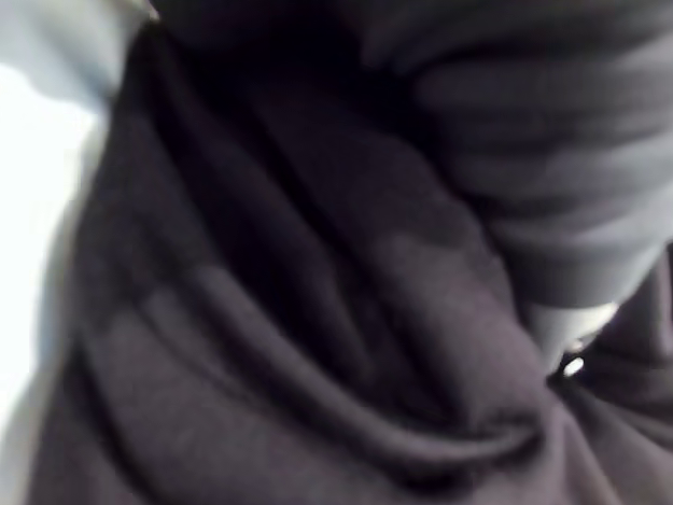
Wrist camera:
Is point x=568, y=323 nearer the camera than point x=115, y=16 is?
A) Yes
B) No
A
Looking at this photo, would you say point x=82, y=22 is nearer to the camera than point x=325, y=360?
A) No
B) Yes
A
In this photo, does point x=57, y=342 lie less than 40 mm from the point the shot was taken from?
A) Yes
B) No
B
